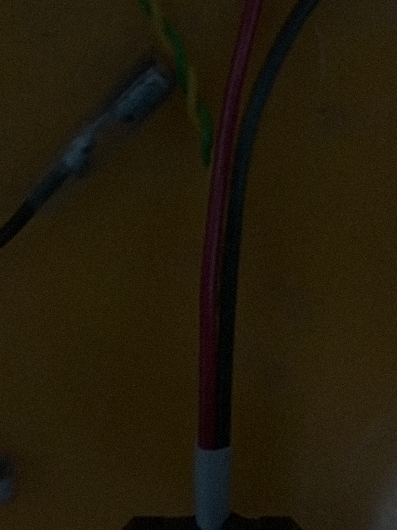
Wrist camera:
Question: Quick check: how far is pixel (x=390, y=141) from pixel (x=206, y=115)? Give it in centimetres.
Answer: 2.2 centimetres.

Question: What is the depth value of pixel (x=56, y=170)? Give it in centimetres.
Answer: 9.3 centimetres.

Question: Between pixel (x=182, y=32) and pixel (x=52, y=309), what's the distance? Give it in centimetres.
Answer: 4.1 centimetres.

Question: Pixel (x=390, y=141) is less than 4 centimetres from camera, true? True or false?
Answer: False.

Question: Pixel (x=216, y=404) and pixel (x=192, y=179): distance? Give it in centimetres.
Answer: 2.9 centimetres.

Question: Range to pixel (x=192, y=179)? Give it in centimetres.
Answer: 9.6 centimetres.

